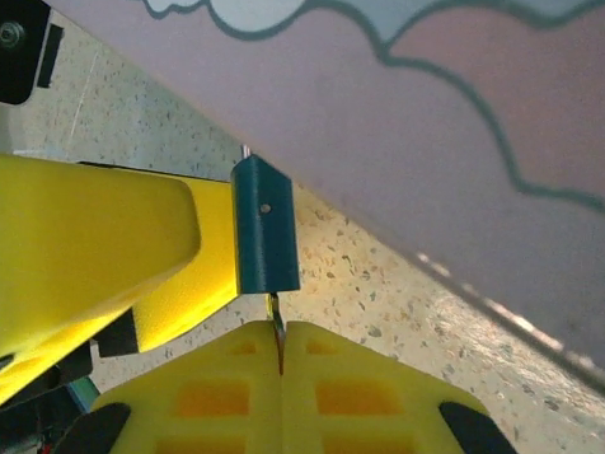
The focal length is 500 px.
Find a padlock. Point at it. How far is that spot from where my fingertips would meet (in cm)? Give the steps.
Where the fingertips would meet: at (282, 349), depth ≈ 9.3 cm
Padlock: at (265, 223), depth ≈ 9.2 cm
Forward = object depth − fingertip depth = 9.2 − 9.3 = -0.1 cm
Right of the fingertips ≈ -0.3 cm
Down from the fingertips ≈ -2.4 cm
Total distance = √(forward² + right² + down²) = √((-0.1)² + (-0.3)² + (-2.4)²) = 2.4 cm
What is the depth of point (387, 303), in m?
0.132
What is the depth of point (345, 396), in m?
0.073
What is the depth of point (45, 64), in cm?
16.5
